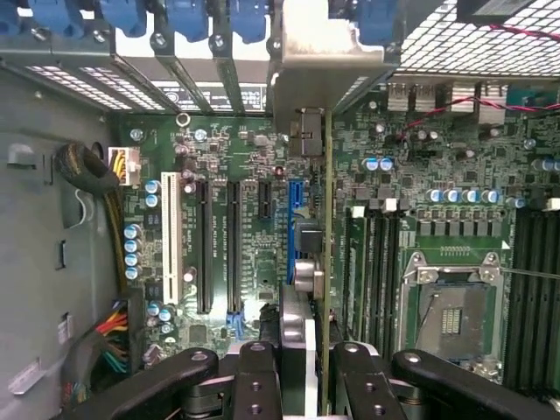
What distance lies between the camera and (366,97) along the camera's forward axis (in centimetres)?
22.1

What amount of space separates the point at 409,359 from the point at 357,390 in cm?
2.5

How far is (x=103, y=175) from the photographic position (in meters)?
0.188

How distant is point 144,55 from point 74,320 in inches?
5.72

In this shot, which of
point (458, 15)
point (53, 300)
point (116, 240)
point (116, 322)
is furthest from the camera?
point (116, 240)

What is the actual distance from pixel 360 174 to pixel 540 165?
0.420 ft

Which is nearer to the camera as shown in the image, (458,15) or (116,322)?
(458,15)

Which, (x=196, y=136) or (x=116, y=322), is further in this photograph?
(x=196, y=136)

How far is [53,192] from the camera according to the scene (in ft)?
0.548

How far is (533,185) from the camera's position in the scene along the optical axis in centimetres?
24.3

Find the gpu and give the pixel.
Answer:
[318,262]

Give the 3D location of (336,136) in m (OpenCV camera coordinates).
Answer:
(0.039, -0.052, 0.233)

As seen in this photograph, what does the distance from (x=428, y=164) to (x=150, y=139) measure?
189 millimetres

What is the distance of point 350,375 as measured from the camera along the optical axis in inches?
3.53

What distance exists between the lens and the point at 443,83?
208mm

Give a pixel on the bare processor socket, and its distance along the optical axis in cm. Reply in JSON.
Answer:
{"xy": [451, 311], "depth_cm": 24.8}

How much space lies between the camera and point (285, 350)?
108 mm

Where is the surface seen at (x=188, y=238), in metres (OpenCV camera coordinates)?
(-0.061, 0.016, 0.232)

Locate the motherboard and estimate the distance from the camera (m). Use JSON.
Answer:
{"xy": [237, 202], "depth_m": 0.224}

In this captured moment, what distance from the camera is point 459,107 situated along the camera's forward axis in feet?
0.676
